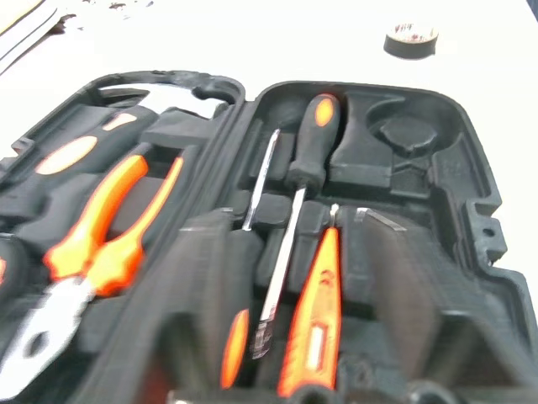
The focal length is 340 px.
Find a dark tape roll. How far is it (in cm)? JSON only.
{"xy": [411, 40], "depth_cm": 31.3}
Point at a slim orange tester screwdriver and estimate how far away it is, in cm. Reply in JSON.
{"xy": [315, 312], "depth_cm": 13.1}
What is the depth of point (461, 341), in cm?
7.1
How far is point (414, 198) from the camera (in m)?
0.185
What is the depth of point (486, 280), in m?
0.141
